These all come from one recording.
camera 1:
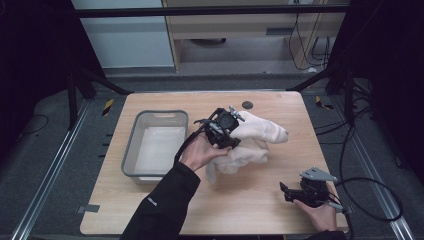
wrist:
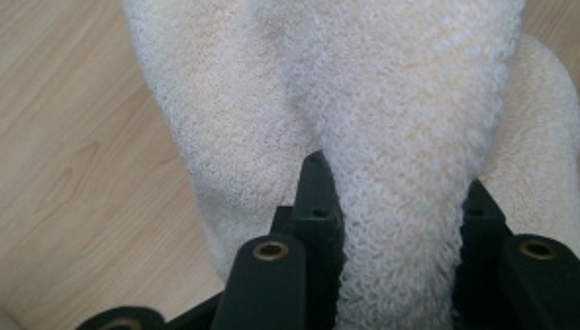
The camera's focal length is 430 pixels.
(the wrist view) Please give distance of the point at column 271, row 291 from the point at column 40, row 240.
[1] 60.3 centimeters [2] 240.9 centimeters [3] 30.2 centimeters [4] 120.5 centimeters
3
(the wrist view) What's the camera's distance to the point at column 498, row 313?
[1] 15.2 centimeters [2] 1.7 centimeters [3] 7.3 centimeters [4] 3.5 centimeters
3
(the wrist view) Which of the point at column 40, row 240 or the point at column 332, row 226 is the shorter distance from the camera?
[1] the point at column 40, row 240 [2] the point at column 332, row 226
2
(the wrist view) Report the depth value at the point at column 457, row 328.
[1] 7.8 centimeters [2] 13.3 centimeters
1
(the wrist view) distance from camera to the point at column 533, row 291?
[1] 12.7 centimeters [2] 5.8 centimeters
2
